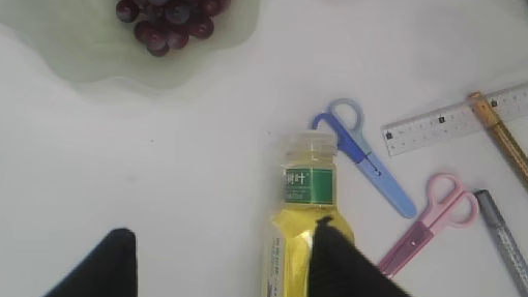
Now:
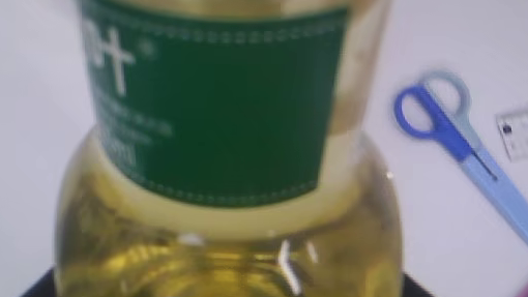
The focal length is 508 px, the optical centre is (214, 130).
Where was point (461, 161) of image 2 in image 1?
[357, 163]
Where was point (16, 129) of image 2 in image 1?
[35, 176]
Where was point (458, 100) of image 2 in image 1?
[355, 118]
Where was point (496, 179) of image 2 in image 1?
[380, 174]
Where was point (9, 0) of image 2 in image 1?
[9, 70]
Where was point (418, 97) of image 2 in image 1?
[328, 119]
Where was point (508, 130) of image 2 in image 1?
[390, 136]
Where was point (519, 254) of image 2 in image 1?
[395, 222]
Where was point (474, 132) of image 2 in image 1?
[366, 142]
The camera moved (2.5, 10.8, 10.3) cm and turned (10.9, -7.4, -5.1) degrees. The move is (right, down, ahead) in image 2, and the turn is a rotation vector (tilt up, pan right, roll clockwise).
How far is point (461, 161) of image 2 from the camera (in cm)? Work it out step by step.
In image 1: (357, 163)
Lens distortion: small
Without the rotation = (357, 163) rotated by (-10.9, 7.4, 5.1) degrees = (429, 283)
Shift in y = 283 − 161 = 122 px
Pixels from centre = 283 − 130 = 153 px
Depth = (focal length × move down − pixels from centre × move ahead) ÷ shift = (508 × 10.8 − 153 × 10.3) ÷ 122 = (5486.4 − 1575.9) ÷ 122 = 3910.5 ÷ 122 = 32.1 cm
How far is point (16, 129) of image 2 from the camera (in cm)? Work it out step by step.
In image 1: (35, 176)
Lens distortion: small
Without the rotation = (35, 176) rotated by (-10.9, 7.4, 5.1) degrees = (94, 259)
Shift in y = 259 − 129 = 130 px
Pixels from centre = 259 − 130 = 129 px
Depth = (focal length × move down − pixels from centre × move ahead) ÷ shift = (508 × 10.8 − 129 × 10.3) ÷ 130 = (5486.4 − 1328.7) ÷ 130 = 4157.7 ÷ 130 = 32.0 cm
